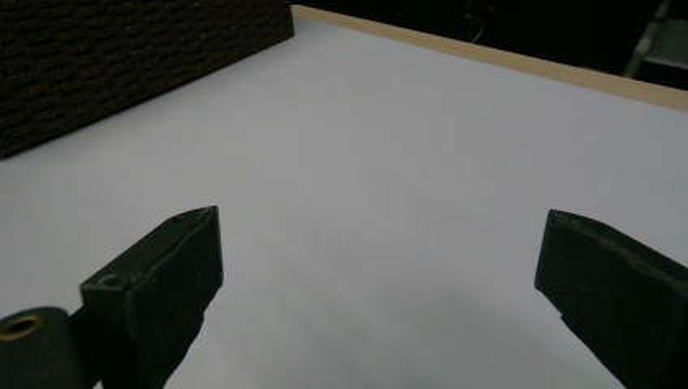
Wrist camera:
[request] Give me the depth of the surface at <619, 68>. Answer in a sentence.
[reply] In this image, the depth of the surface at <619, 68> is roughly 155.9 cm.
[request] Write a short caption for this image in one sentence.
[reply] An open gripper hovers over a bare white tabletop beside a dark woven object.
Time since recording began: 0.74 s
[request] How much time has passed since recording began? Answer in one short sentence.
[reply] 0.74 s have passed since recording began.
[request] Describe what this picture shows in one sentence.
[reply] Two dark gripper fingers are spread apart above an empty white surface with a light wood-coloured edge, and a dark brown woven object sits at the upper left.
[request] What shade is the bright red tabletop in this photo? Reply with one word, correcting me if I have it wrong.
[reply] White
